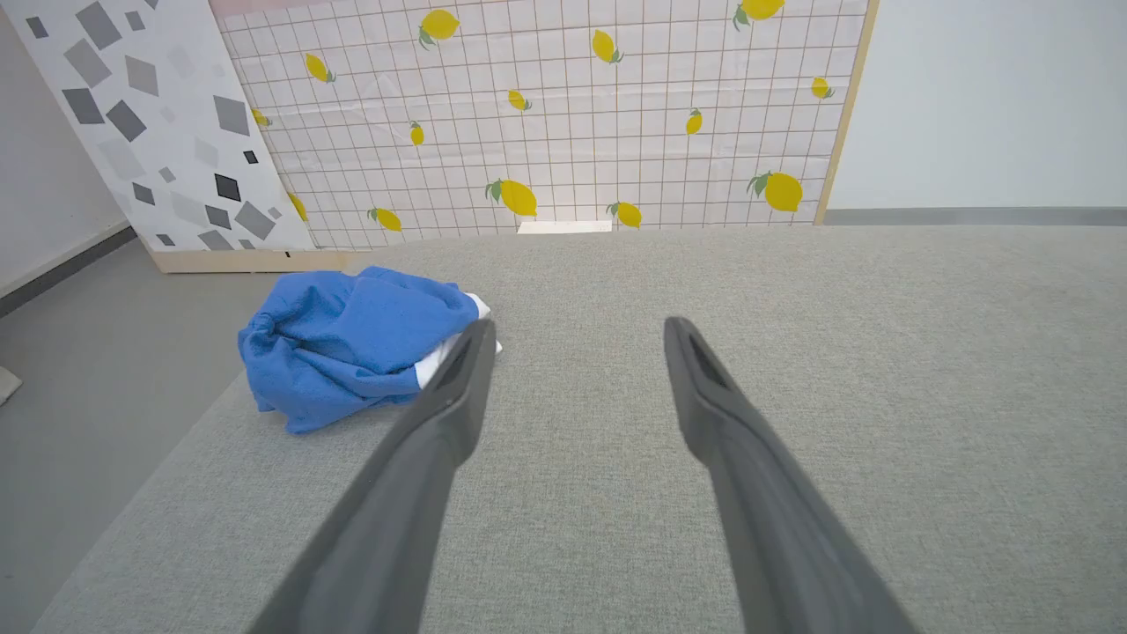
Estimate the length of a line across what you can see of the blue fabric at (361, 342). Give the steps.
True span ≈ 9.3 cm
Edge pixels: (340, 273), (381, 404)
Span in pixels = sqrt((381 - 340)^2 + (404 - 273)^2) = 137 px
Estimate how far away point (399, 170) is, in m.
0.971
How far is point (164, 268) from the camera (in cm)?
123.1
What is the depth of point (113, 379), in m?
0.897
